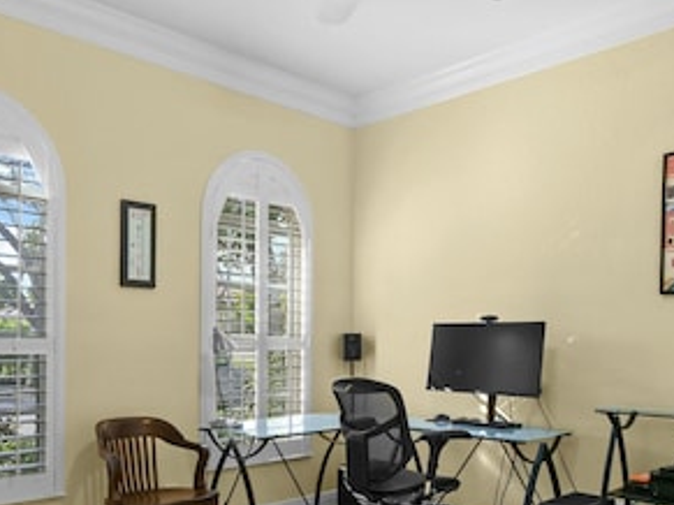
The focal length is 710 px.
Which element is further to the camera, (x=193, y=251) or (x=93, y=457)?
(x=193, y=251)

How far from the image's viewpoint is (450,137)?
5.13 m

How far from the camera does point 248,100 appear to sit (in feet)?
16.1

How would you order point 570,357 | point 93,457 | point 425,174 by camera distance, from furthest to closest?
point 425,174 > point 570,357 > point 93,457

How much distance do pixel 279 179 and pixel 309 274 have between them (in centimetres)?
72

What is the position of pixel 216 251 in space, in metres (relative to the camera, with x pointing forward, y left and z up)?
(4.55, 0.79, 0.00)

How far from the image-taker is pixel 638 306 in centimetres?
417

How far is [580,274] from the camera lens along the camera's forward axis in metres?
4.42

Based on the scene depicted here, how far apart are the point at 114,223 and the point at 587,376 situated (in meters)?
2.88

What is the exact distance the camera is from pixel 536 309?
15.0 ft

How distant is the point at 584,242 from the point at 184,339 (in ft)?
8.03

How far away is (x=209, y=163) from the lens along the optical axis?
4577 mm

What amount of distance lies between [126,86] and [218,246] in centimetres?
112

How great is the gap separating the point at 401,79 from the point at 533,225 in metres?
1.46

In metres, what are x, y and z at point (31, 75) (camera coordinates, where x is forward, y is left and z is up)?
(3.70, 1.61, 0.92)

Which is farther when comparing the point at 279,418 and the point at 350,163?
the point at 350,163

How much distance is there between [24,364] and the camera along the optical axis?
137 inches

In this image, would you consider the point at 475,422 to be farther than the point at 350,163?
No

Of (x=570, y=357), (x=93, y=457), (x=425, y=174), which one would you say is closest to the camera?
(x=93, y=457)

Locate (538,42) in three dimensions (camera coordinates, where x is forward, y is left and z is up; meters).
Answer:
(4.68, -1.18, 1.23)

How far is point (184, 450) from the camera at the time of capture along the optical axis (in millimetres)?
4181

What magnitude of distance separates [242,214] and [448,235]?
55.9 inches

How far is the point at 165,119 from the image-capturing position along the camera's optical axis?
171 inches
